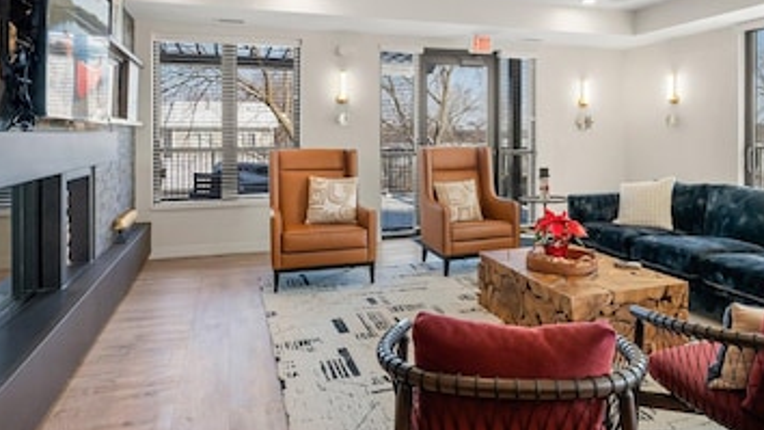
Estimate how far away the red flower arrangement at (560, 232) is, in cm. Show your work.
Opposite edges: (534, 232), (586, 232)
Physical span ≈ 30.0 cm
Span in pixels = 586 − 534 = 52 px
Focal length ≈ 600 px
Distance = focal length × physical span / span in pixels = 600 × 30.0 / 52 = 346.2 cm
